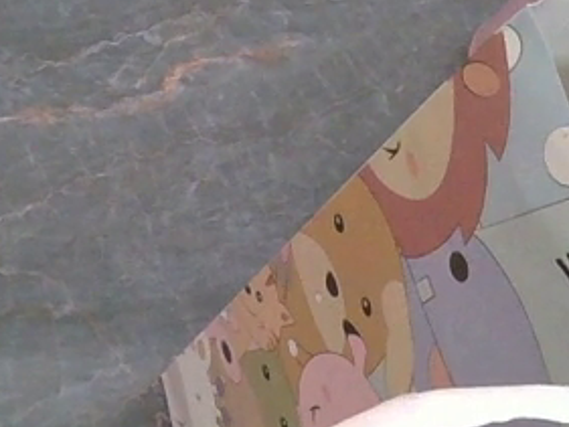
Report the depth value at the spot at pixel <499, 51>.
Measured from the camera, the spot at pixel <499, 51> is 14.2 centimetres away.
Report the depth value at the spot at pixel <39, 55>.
Measured from the camera, the spot at pixel <39, 55> is 40.7 centimetres away.
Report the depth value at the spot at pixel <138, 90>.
Measured from the camera, the spot at pixel <138, 90> is 42.1 centimetres away.
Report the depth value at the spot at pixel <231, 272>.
Measured from the camera, the spot at pixel <231, 272> is 39.7 centimetres away.
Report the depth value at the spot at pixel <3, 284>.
Measured from the camera, the spot at pixel <3, 284> is 35.2 centimetres away.
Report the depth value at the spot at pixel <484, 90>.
Measured from the camera, the spot at pixel <484, 90> is 14.5 centimetres away.
